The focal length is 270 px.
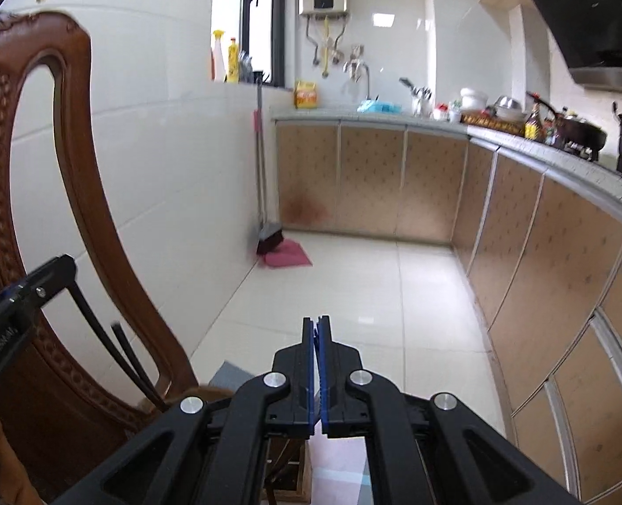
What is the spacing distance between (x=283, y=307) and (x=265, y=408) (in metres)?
1.164

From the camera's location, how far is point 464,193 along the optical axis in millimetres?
1369

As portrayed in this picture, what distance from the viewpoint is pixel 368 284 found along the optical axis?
1335mm

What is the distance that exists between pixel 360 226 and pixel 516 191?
1.044m

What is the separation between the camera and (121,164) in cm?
54.9

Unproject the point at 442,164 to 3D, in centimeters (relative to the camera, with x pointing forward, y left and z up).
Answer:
(137.9, -75.4, 51.6)

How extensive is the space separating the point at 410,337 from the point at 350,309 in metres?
0.299

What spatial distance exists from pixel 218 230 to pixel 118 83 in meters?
0.715

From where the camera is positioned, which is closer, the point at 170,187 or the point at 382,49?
the point at 170,187

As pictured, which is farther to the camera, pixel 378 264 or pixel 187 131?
pixel 378 264

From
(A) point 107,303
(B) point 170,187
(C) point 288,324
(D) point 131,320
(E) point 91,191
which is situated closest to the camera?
(E) point 91,191

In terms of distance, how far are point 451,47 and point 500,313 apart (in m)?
1.552

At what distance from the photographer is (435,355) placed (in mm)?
917

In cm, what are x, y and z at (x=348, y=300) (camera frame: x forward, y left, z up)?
(123.5, -17.4, -22.0)

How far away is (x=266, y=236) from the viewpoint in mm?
1414

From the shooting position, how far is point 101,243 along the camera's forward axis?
0.725 feet

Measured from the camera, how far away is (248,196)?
1.273 meters

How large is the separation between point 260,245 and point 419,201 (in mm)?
966

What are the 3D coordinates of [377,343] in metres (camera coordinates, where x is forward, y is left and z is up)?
(1.001, -0.261, -0.358)

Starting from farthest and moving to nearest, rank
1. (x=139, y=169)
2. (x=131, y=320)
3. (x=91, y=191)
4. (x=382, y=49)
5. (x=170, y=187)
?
(x=382, y=49)
(x=170, y=187)
(x=139, y=169)
(x=131, y=320)
(x=91, y=191)

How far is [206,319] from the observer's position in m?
1.052

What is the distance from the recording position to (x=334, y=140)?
147.2 cm

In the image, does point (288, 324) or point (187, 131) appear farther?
point (288, 324)
